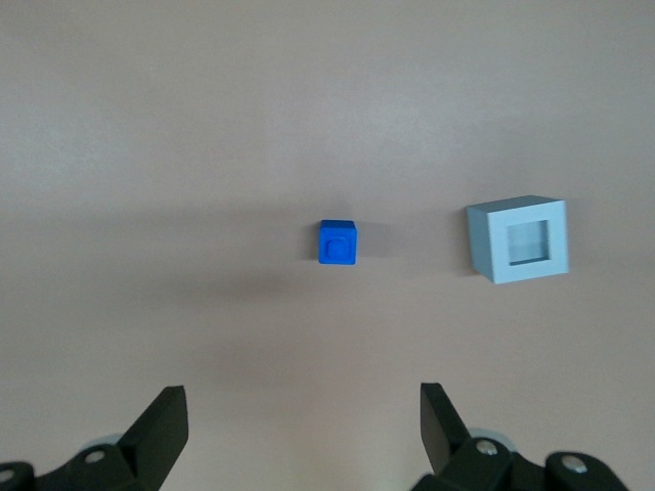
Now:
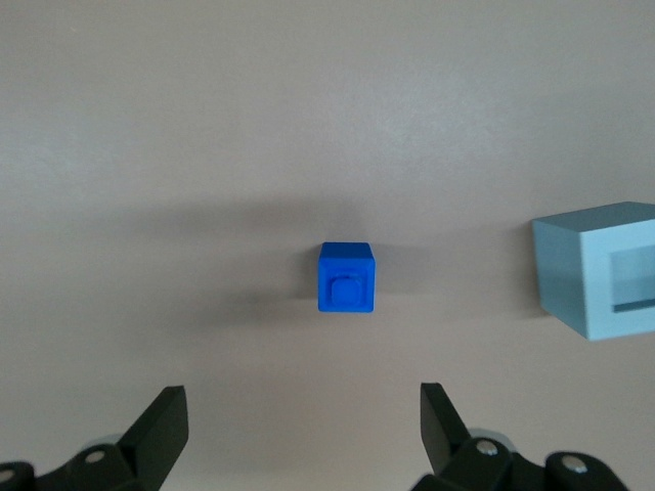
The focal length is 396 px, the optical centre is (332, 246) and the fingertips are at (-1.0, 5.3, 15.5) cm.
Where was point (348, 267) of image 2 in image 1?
[339, 233]
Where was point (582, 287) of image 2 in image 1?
[490, 250]
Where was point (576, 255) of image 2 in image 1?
[486, 228]
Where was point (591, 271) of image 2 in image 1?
[495, 239]
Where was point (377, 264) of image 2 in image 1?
[358, 233]
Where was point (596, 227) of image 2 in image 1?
[498, 210]
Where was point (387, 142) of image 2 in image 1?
[367, 151]
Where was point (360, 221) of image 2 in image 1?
[348, 205]
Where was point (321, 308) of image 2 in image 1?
[321, 261]
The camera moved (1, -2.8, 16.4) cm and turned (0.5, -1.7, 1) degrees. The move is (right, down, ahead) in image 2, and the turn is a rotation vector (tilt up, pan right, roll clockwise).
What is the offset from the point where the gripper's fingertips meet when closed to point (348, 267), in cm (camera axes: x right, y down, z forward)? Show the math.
Same point in image 1: (339, 233)
Lens distortion: small
Corrected for the turn = (339, 233) rotated by (-0.5, 1.7, -1) degrees = (351, 236)
Shift in y = 236 - 267 = -31 px
Pixels from centre = 236 - 246 = -10 px
Depth = (focal length · move down - pixels from centre · move ahead) / shift = (396 · (-2.8) - (-10) · 16.4) / (-31) = (-1108.8 - (-164)) / (-31) = -944.8 / (-31) = 30.5 cm
Right of the camera = (x - centre x) · depth / focal length = (348 - 332) · 30.5 / 396 = 1.2 cm
Down from the camera = (y - centre y) · depth / focal length = (267 - 246) · 30.5 / 396 = 1.6 cm
From the fingertips = (right, down, depth) - fingertips = (1.2, 1.6, 30.5) - (-1.0, 5.3, 15.5) = (2.2, -3.7, 15.0) cm
Would the fingertips close on that exact spot? no
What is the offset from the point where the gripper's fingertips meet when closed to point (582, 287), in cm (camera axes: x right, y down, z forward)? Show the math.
Same point in image 1: (490, 250)
Lens distortion: small
Corrected for the turn = (490, 250) rotated by (-0.5, 1.7, -1) degrees = (504, 251)
Shift in x = 504 - 582 = -78 px
Pixels from centre = 504 - 332 = 172 px
Depth = (focal length · move right - pixels from centre · move ahead) / shift = (396 · 1 - 172 · 16.4) / (-78) = (396 - 2820.8) / (-78) = -2424.8 / (-78) = 31.1 cm
Right of the camera ≈ 20.0 cm
Down from the camera ≈ 3.3 cm
From the fingertips = (right, down, depth) - fingertips = (20.0, 3.3, 31.1) - (-1.0, 5.3, 15.5) = (21.0, -2.0, 15.6) cm
Would the fingertips close on that exact spot? no
